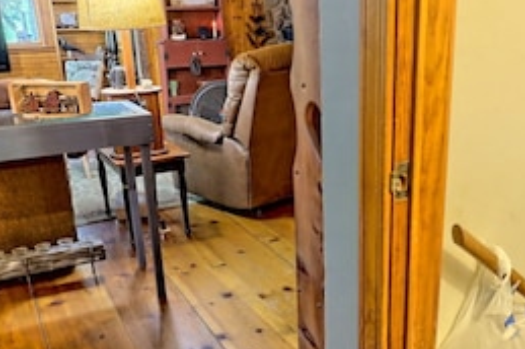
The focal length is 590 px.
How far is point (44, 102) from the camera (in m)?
2.273
